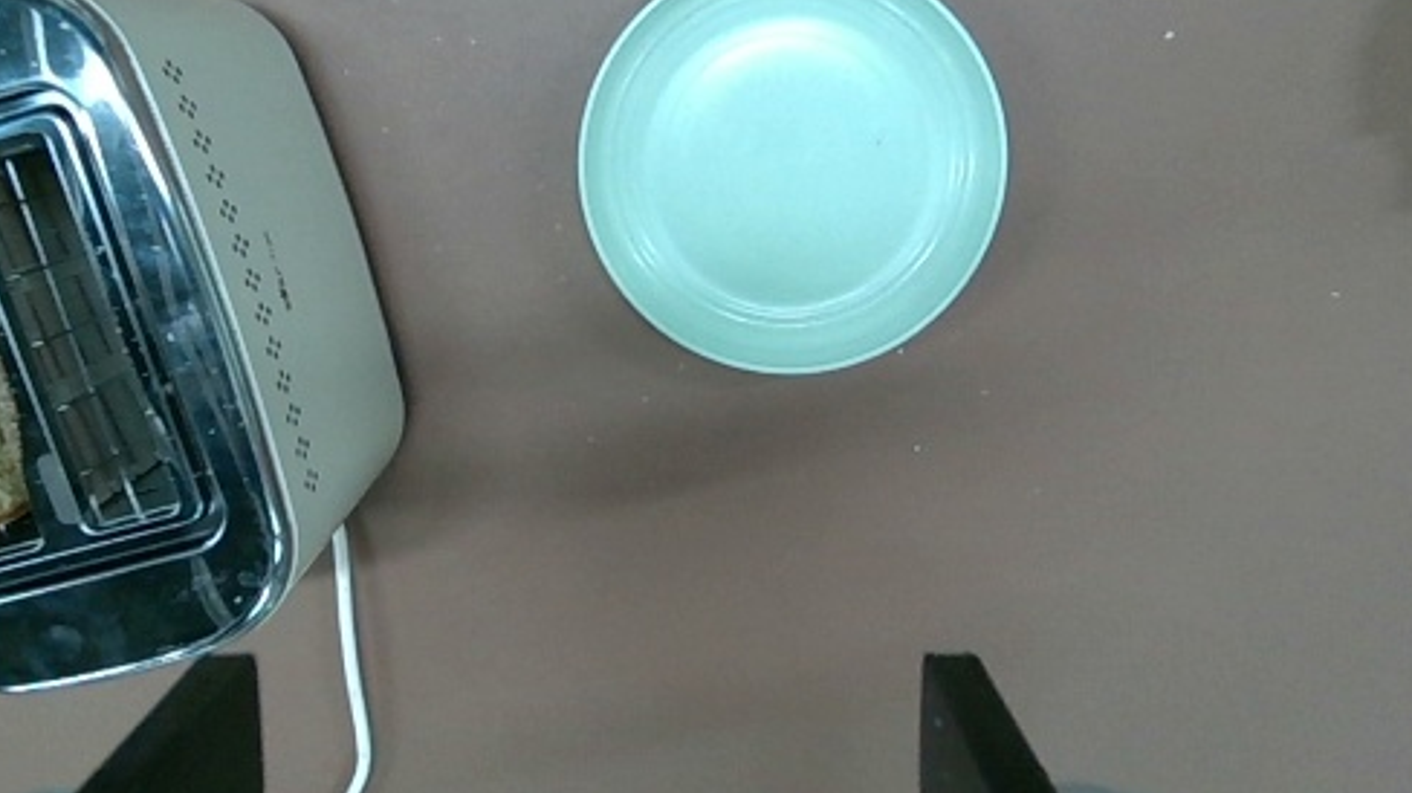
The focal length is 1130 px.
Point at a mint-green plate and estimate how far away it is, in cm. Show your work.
Position in the image: (794, 154)
Opposite edges: (580, 159), (1005, 159)
Size in pixels = 1005 - 580 = 425 px
Physical size ~ 19.7 cm
Depth = focal length * physical size / size in pixels = 1130 * 19.7 / 425 = 52.4 cm
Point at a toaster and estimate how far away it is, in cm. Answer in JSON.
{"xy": [108, 151], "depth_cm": 36.7}
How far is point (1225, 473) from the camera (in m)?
0.566
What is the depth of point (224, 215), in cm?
40.2
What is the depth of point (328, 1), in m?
0.538
